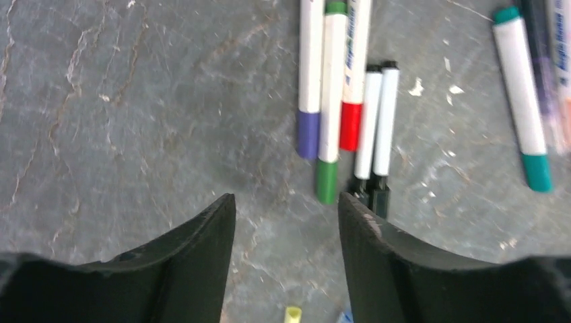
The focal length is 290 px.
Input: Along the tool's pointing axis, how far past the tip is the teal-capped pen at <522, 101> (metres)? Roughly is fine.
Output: about 0.06 m
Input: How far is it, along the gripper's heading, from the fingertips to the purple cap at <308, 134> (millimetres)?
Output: about 48 mm
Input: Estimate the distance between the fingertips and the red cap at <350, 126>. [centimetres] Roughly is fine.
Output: about 6 cm
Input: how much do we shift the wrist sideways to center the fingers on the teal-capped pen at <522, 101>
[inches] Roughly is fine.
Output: 6 in right
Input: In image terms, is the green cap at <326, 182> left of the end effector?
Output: nope
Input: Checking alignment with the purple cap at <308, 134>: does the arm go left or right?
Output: right
